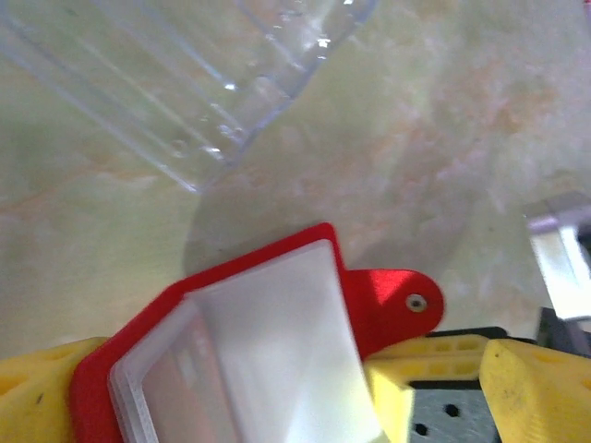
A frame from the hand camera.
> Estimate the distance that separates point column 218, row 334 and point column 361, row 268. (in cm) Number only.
9.3
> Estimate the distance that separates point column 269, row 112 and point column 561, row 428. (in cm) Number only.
16.3
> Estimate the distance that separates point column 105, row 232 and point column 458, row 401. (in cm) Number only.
15.0
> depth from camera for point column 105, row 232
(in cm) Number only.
13.7
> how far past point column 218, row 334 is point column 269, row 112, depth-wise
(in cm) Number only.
4.2
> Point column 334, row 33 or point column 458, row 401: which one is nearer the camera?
point column 458, row 401
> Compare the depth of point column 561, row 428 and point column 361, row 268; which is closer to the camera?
point column 561, row 428
